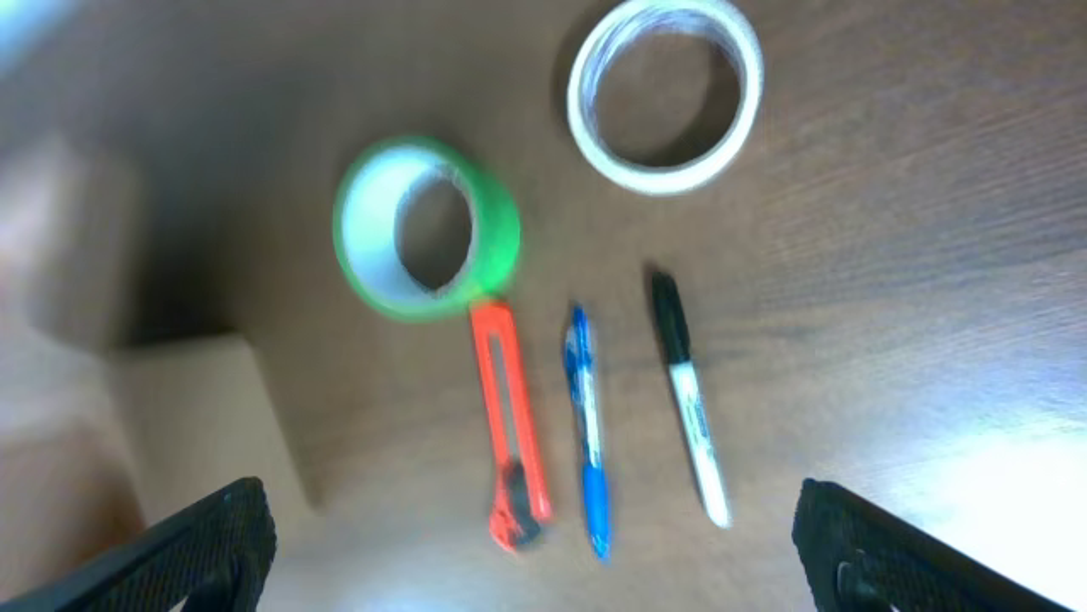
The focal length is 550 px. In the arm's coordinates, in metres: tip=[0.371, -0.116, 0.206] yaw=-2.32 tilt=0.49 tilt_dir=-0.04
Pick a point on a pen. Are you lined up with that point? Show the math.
Pen: at (670, 320)
Where the gripper would land: (670, 348)
Error right in the image ≈ 0.000 m
Error up in the image ≈ 0.015 m
Image right, in the arm's axes = (cos(yaw), sin(yaw)) = (cos(-2.32), sin(-2.32)) = (-0.681, -0.732)
Image up, in the arm's axes = (-sin(yaw), cos(yaw)) = (0.732, -0.681)
Move = error right · image right + error up · image up = 0.000 · (-0.681, -0.732) + 0.015 · (0.732, -0.681) = (0.011, -0.010) m
New position = tip + move = (0.371, -0.116) + (0.011, -0.010) = (0.382, -0.126) m
Length of the move = √(0.011² + (-0.010)²) = 0.015 m
Lined up (within 0.02 m)? 0.015 < 0.02, so yes
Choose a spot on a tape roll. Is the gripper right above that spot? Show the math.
Tape roll: at (401, 164)
Where the gripper would land: (670, 348)
Error right in the image ≈ -0.137 m
Error up in the image ≈ 0.096 m
Image right, in the arm's axes = (cos(yaw), sin(yaw)) = (cos(-2.32), sin(-2.32)) = (-0.681, -0.732)
Image up, in the arm's axes = (-sin(yaw), cos(yaw)) = (0.732, -0.681)
Move = error right · image right + error up · image up = -0.137 · (-0.681, -0.732) + 0.096 · (0.732, -0.681) = (0.164, 0.035) m
New position = tip + move = (0.371, -0.116) + (0.164, 0.035) = (0.535, -0.081) m
Length of the move = √(0.164² + 0.035²) = 0.168 m
Lined up (within 0.02 m)? 0.168 ≥ 0.02, so no
